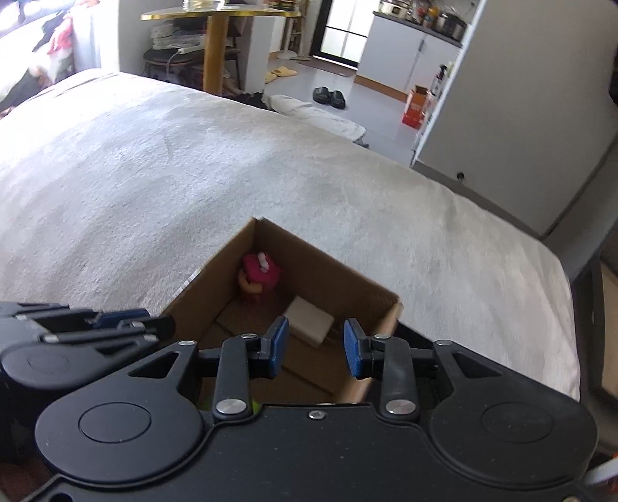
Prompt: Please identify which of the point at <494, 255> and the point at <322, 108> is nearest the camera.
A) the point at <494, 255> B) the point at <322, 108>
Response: A

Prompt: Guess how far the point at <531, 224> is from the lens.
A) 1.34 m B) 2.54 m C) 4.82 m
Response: A

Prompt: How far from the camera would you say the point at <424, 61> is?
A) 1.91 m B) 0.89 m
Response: A

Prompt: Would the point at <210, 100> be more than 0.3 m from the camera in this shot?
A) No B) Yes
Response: B

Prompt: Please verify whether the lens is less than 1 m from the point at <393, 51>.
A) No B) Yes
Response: A

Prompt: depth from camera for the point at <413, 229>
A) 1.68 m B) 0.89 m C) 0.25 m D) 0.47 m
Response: D

